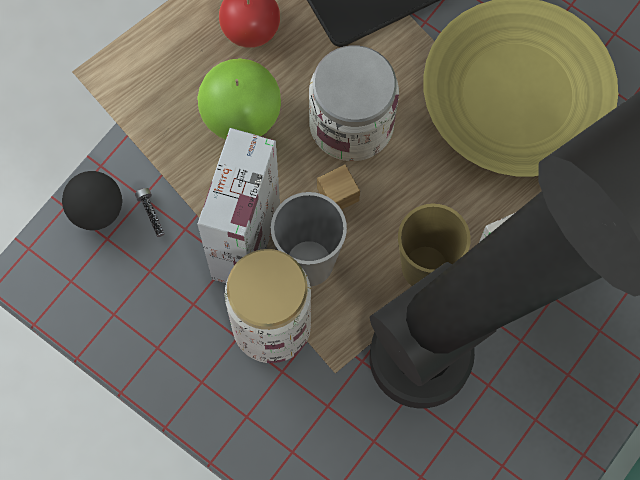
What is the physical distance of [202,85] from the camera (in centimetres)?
126.3

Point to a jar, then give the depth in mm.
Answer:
(353,103), 1212 mm

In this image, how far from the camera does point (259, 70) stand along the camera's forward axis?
125.8cm

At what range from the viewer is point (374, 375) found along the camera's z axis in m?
1.22

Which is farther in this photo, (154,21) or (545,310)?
(154,21)

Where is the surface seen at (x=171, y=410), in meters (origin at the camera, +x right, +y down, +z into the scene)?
(-0.138, 0.159, 1.226)

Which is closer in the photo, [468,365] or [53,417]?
[468,365]

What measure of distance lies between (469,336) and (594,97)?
1.464 ft

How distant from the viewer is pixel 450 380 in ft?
3.93

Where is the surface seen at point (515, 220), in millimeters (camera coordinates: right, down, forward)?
(107, -11, 724)

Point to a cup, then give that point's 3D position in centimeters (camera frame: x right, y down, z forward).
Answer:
(310,233), at (-0.9, -0.6, 125.3)

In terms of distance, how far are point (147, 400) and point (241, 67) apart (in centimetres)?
32.6

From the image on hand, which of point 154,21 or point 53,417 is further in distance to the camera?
point 53,417

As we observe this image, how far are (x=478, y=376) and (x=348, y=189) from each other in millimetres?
215

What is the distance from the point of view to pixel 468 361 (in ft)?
3.95

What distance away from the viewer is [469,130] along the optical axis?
130.2cm

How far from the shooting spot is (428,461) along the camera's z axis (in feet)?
3.98

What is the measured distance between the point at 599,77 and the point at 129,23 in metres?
1.08

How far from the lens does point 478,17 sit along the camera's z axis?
1.33 m
